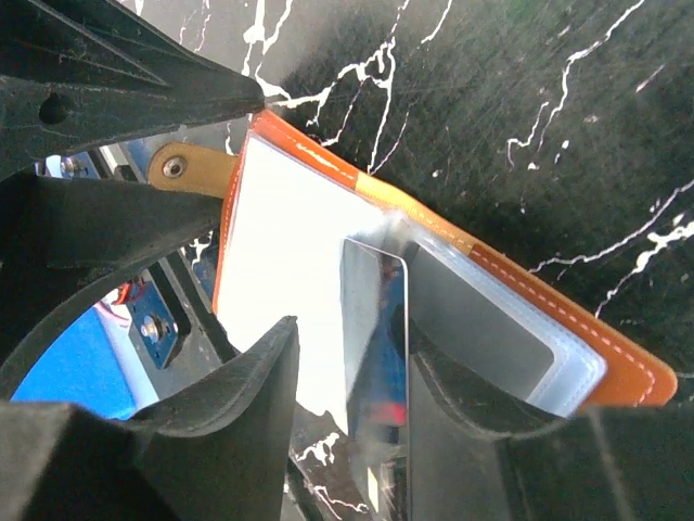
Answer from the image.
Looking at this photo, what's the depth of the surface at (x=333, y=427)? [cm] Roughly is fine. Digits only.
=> 21
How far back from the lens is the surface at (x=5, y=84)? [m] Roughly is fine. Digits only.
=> 0.11
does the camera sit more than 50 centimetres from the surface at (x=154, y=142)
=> no
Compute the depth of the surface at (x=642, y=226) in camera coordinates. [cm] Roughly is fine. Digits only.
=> 10
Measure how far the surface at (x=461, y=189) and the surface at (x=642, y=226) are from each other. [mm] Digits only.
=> 46
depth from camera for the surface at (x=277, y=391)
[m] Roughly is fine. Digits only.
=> 0.10
